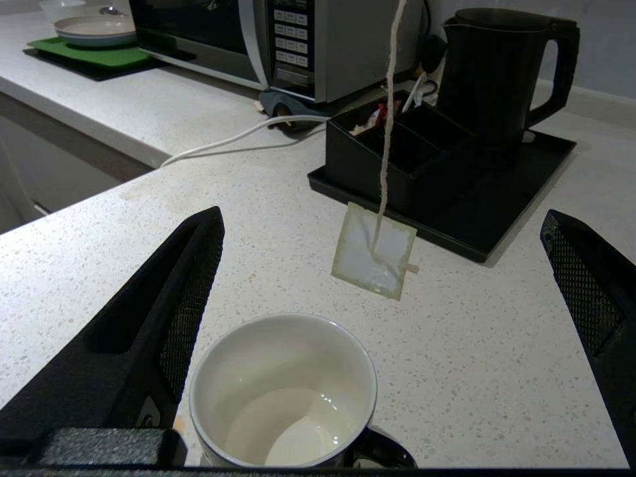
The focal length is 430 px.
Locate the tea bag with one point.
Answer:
(375, 252)

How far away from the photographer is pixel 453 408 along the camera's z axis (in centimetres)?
30.4

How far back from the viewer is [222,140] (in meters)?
0.66

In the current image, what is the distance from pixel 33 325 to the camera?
36.9cm

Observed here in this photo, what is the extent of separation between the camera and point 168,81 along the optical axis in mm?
854

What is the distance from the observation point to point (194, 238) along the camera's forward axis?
4.19 inches

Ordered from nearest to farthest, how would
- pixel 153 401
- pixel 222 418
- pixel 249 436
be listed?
pixel 153 401, pixel 222 418, pixel 249 436

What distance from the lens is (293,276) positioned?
0.42m

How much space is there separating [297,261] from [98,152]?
536 millimetres

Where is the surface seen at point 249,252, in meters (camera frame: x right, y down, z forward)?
(-0.070, 0.013, 0.448)

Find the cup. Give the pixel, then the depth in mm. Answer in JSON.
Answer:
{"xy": [284, 391], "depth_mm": 275}

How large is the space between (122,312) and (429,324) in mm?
318

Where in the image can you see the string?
(389,112)

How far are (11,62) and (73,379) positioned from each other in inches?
43.97

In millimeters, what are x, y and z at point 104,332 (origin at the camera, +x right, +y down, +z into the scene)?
(-39, 17, 82)

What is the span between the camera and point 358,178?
49.0cm

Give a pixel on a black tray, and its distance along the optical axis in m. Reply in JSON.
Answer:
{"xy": [514, 199], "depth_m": 0.511}

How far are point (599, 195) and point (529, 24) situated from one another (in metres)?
0.23

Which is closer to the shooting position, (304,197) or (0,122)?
(304,197)

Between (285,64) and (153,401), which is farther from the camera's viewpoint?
(285,64)

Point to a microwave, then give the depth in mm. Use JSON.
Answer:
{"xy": [294, 36], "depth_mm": 652}

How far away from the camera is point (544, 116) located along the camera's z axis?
1.973 feet

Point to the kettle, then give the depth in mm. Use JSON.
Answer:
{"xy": [498, 70], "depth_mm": 512}
